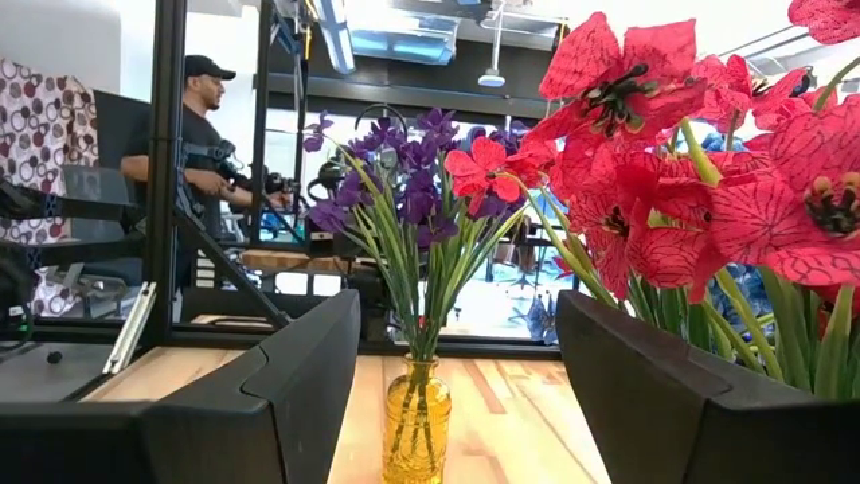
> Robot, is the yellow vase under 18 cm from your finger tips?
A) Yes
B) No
B) No
